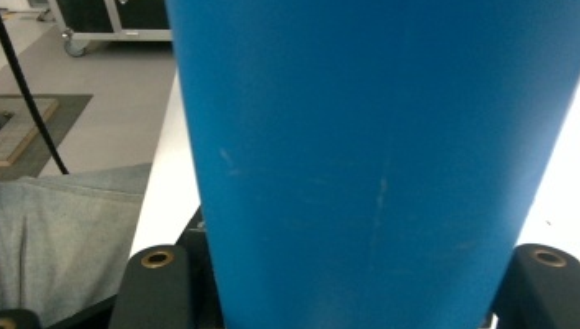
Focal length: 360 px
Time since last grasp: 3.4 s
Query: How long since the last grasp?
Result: 3.4 s
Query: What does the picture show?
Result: A big, smooth blue object fills the view between two black gripper fingers, with a white surface behind it and someone's denim-clad leg, a gray floor and a wheeled black case to the left.
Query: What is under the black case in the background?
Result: A caster wheel and the floor.
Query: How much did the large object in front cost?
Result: Can't tell from the photo.
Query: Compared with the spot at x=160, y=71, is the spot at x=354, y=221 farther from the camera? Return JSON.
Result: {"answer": false}
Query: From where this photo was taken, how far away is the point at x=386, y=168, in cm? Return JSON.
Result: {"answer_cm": 4.4}
